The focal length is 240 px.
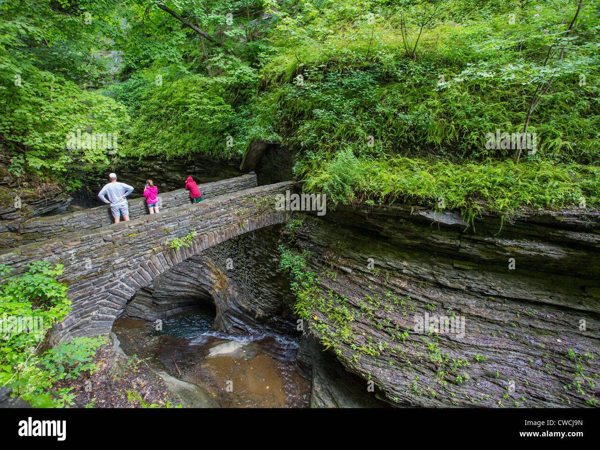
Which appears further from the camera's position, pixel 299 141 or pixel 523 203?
pixel 299 141

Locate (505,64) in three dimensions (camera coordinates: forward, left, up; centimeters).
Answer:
(581, -504, 392)

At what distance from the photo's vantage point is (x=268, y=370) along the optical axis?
8181 millimetres

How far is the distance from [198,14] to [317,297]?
10899 mm

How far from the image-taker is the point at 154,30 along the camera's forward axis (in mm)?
9493

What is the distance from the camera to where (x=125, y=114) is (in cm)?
830

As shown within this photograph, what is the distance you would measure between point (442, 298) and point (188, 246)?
21.2 ft

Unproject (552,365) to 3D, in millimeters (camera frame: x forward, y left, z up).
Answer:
(4793, -5109, -2831)

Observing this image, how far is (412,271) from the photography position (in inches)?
246

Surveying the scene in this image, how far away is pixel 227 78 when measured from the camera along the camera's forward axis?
9302 mm

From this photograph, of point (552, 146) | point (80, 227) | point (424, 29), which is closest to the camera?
point (552, 146)

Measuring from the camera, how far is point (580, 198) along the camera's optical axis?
15.2 ft

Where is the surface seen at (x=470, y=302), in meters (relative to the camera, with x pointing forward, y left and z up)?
(5.66, -4.06, -1.85)

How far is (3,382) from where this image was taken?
304 cm

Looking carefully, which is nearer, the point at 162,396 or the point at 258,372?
the point at 162,396

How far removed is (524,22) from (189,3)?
10.8m

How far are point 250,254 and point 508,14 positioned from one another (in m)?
11.7

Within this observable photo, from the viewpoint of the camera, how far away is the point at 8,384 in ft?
9.92

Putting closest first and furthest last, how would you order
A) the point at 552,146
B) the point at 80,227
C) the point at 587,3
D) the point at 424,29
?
the point at 587,3, the point at 552,146, the point at 80,227, the point at 424,29

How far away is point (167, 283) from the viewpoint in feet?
36.8

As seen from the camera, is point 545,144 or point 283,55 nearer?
point 545,144

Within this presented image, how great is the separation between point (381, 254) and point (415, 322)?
1.85 m

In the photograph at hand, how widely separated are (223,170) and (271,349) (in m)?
7.95
